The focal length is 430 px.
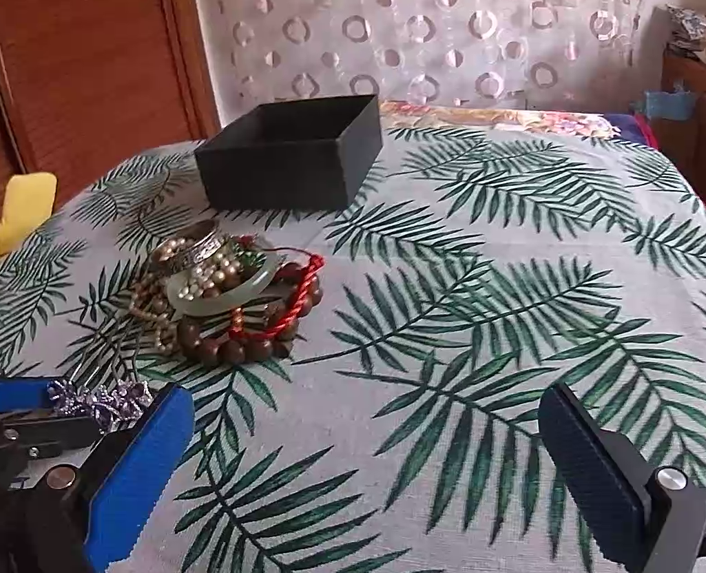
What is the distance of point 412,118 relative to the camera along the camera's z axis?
135.9 cm

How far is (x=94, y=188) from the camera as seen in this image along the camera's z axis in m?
0.472

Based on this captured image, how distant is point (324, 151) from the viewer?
0.950ft

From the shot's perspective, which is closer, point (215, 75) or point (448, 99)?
point (448, 99)

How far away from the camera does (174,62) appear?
1.231 meters

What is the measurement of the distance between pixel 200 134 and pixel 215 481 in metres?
1.537

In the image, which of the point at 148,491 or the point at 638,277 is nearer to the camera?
the point at 148,491

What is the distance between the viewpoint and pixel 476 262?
0.250m

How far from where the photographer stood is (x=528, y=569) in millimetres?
115

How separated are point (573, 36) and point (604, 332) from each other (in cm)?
210.3

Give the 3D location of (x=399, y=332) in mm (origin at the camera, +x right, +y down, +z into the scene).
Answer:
(23, 24, 215)

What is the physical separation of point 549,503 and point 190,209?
0.358 m

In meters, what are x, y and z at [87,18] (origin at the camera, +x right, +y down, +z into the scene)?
(-0.745, -0.728, 0.827)

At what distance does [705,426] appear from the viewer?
0.134 m

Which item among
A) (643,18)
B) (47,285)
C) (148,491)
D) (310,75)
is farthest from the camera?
(310,75)

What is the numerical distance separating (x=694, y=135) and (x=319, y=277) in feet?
6.293

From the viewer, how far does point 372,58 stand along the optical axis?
197.7cm

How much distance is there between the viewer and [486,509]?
0.450 feet

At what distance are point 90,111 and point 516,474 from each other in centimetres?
125.1

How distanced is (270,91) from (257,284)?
2318 mm

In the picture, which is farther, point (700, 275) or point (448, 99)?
point (448, 99)

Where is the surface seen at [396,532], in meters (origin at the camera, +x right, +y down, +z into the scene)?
(0.015, 0.090, 0.136)

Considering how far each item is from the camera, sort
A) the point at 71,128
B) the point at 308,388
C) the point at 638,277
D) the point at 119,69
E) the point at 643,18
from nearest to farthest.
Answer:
the point at 308,388 < the point at 638,277 < the point at 71,128 < the point at 119,69 < the point at 643,18
